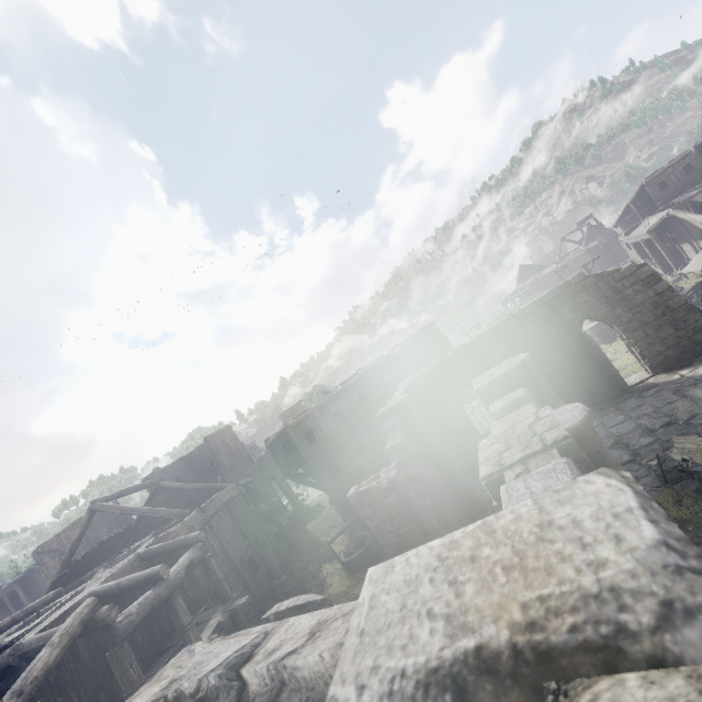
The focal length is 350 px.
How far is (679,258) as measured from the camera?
1335 inches

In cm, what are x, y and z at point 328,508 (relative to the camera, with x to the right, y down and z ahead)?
(-197, 1376, 3069)

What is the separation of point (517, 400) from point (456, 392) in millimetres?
13173

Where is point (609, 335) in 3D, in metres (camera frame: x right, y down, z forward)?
(21.33, -1.31, 28.98)

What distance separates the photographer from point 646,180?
40031mm

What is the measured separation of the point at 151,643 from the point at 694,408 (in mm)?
20526

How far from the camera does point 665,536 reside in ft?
1.66

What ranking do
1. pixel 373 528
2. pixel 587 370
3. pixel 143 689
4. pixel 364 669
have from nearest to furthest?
pixel 364 669 → pixel 143 689 → pixel 373 528 → pixel 587 370

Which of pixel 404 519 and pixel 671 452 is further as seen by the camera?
pixel 671 452

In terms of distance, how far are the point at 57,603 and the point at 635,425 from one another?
2335 centimetres

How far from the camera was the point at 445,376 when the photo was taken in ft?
64.2

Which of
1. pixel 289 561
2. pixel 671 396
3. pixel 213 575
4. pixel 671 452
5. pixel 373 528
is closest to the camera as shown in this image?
pixel 373 528

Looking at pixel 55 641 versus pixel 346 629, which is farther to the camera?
pixel 55 641

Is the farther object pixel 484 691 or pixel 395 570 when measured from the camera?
pixel 395 570

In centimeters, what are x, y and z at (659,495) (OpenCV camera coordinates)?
(905, 423, 1029)

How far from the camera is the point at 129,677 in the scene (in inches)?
331

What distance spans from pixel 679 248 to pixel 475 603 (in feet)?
151

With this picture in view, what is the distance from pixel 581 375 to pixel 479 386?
454 inches

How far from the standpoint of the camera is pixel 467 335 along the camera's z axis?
2320 inches

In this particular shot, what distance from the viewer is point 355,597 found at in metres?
14.4

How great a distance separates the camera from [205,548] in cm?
1309

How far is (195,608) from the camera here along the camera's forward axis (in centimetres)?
1405

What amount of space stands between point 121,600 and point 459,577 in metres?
15.6
